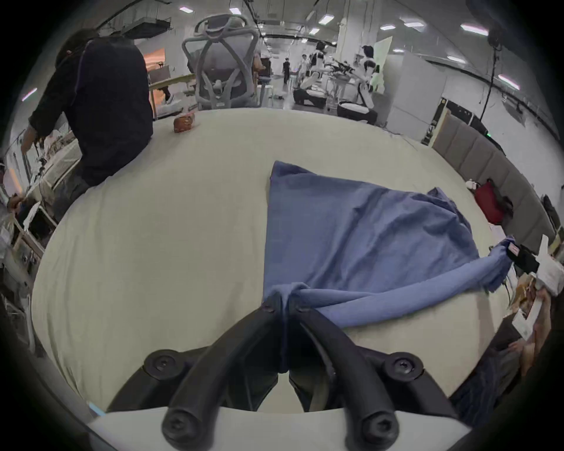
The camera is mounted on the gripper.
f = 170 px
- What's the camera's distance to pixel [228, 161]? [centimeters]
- 38.1 cm
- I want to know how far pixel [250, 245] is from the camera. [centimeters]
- 24.3 cm
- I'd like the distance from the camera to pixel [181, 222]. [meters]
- 0.258 m
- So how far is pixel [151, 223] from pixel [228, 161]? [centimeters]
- 23.0 cm
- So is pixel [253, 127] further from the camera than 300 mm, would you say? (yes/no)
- Yes
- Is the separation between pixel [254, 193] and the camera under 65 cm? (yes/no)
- Yes
